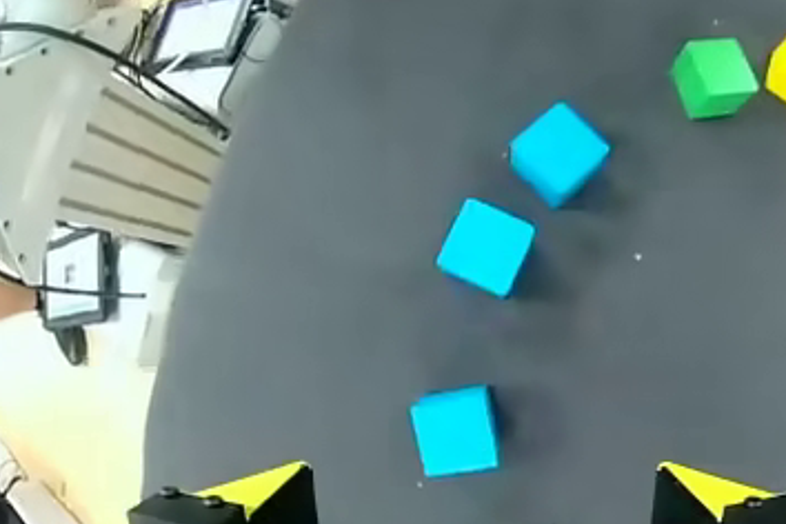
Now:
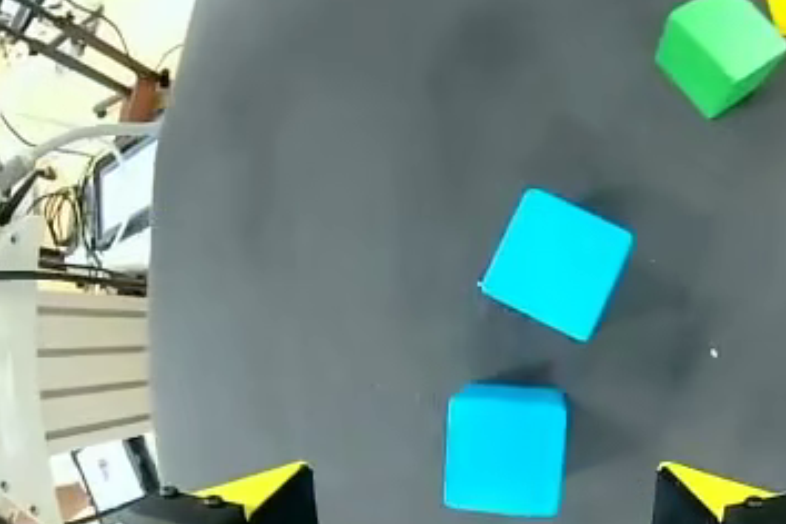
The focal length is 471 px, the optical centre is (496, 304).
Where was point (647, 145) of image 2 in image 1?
[641, 118]
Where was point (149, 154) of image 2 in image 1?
[240, 7]
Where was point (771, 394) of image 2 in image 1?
[670, 304]
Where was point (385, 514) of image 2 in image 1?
[374, 288]
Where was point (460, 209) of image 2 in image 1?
[509, 109]
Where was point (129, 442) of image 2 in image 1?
[107, 254]
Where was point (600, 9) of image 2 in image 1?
[648, 27]
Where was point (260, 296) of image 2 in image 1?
[350, 115]
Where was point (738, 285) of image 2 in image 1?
[669, 223]
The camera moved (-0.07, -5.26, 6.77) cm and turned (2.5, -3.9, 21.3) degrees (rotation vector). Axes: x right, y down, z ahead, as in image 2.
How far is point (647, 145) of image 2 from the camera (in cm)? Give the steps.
In image 1: (641, 118)
Lens distortion: too large to triangulate
Depth ≈ 14.3 cm
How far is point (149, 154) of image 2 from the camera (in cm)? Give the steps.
In image 1: (240, 7)
Lens distortion: too large to triangulate
Depth ≈ 64.3 cm
